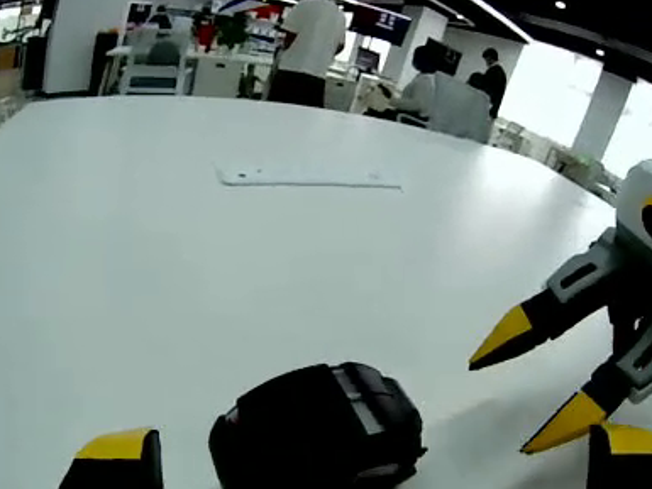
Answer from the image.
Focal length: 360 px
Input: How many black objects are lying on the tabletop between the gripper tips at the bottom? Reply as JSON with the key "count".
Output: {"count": 1}
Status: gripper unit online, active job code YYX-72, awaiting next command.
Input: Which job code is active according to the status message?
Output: The active job code is YYX-72.
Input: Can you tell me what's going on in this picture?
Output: Robotic gripper fingers with yellow tips hover around a dark object on a white table, with people in a bright office in the background.
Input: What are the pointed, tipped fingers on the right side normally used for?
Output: Gripping and picking up objects
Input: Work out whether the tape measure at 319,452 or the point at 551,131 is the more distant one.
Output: The point at 551,131 is farther.
